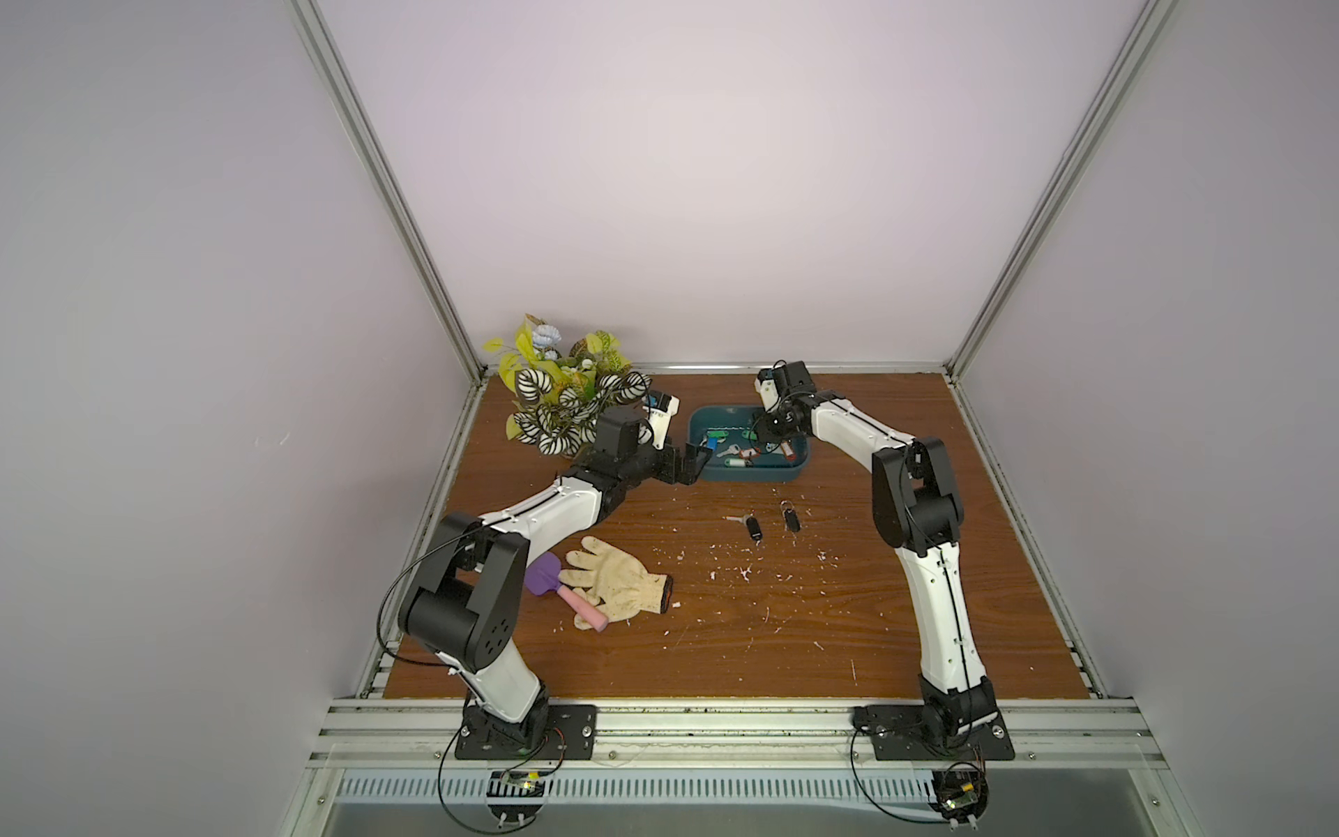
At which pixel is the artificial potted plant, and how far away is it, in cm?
(568, 398), 87.6 cm
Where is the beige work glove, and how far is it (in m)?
(601, 575), 0.900 m
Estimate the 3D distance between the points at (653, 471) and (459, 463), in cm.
52.4
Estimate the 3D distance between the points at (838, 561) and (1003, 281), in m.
0.677
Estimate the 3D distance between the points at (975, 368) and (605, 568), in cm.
98.5
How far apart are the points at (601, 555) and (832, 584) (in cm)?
42.0
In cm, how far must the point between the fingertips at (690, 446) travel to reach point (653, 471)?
12.3
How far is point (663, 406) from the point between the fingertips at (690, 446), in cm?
13.0
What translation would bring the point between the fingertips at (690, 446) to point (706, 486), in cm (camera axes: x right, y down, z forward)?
3.5, 8.8, 11.1
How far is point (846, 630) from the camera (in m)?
0.852
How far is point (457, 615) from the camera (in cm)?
47.1
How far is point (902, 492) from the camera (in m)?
0.626
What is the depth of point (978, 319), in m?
1.141
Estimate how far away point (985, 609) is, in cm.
87.6
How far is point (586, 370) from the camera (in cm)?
96.1
